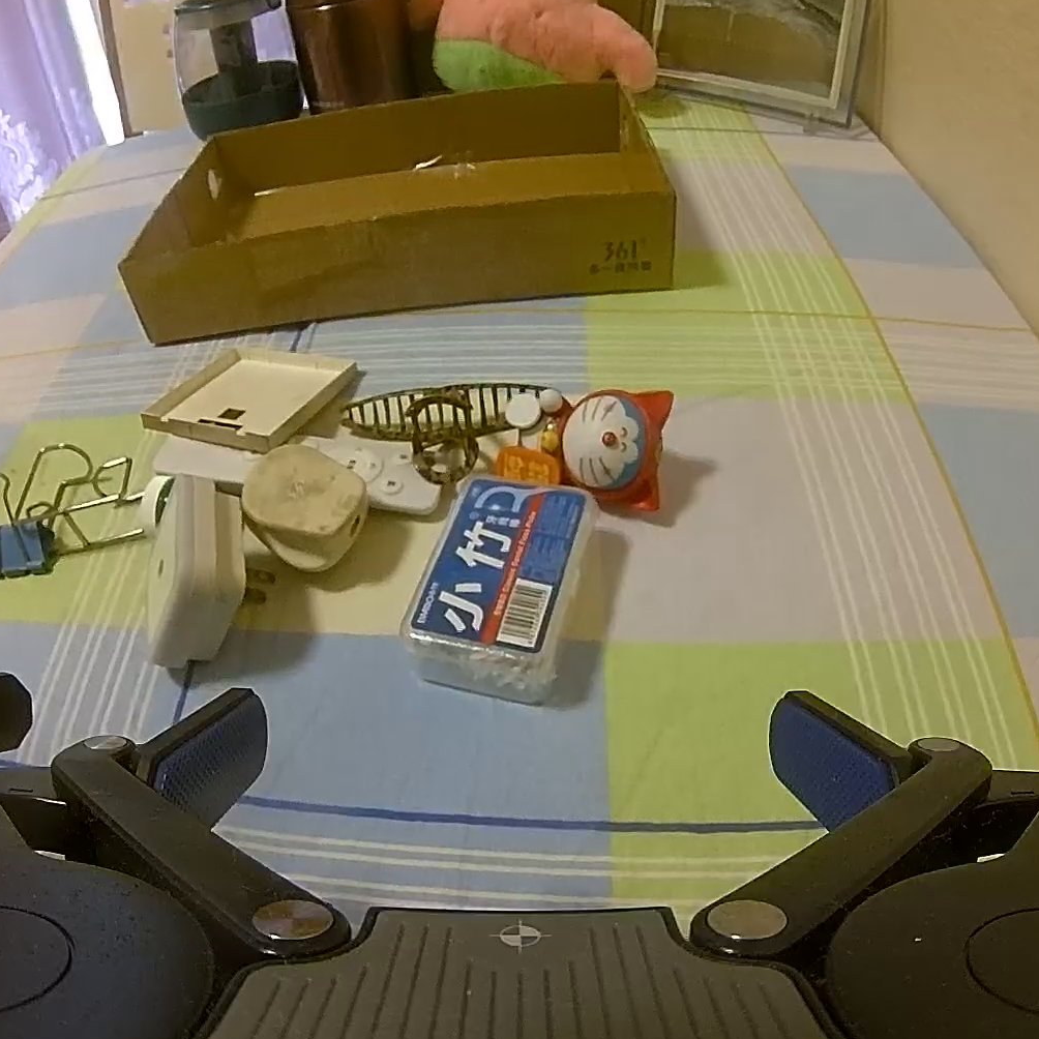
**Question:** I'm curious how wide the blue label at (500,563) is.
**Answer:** ~4.8 cm

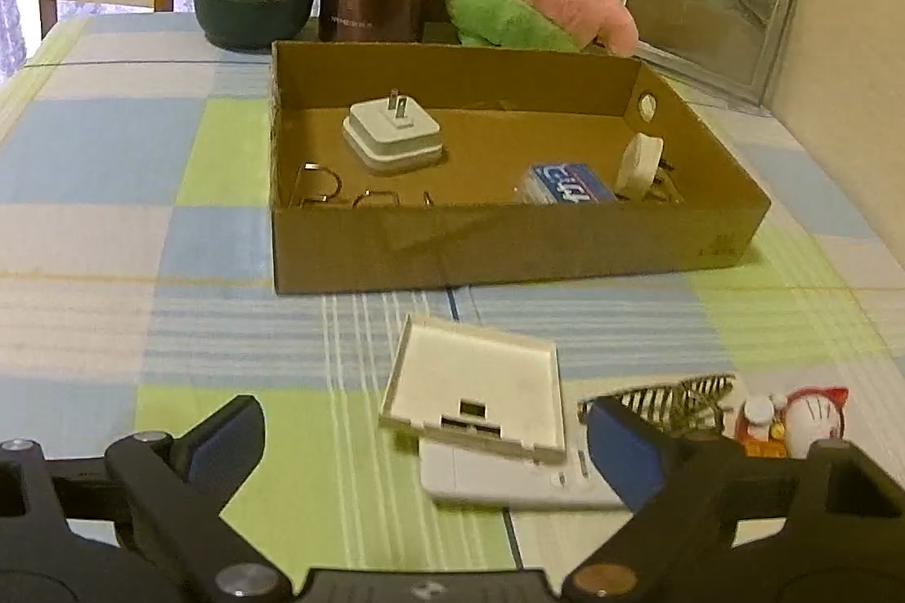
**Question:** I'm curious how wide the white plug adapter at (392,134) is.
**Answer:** ~6.6 cm

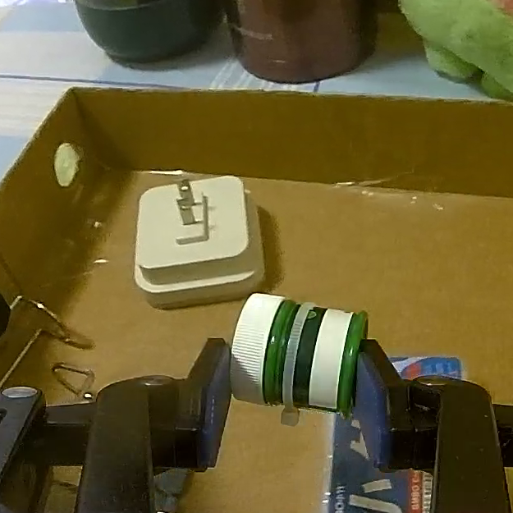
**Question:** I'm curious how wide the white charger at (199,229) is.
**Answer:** ~6.1 cm

